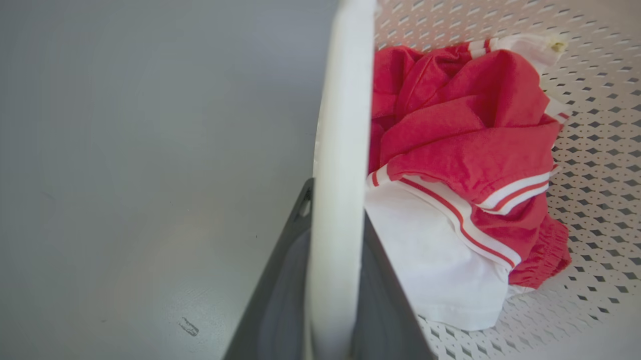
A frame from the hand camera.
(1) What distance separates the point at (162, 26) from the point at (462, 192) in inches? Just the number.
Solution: 14.9
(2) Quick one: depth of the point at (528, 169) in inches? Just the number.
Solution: 5.9
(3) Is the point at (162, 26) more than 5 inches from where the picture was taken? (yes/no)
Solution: yes
